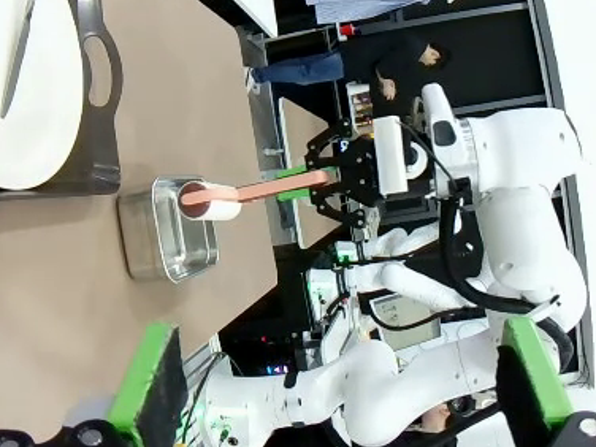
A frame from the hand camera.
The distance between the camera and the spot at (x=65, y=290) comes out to 21.1 inches.
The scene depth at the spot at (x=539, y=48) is 174.0 inches.
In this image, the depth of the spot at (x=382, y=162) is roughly 22.0 inches.
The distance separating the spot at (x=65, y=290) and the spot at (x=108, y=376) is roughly 4.3 inches.
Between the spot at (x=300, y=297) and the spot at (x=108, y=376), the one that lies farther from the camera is the spot at (x=300, y=297).
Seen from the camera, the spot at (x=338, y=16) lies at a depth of 111.8 inches.
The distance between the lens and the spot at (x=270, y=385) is 44.6 inches.
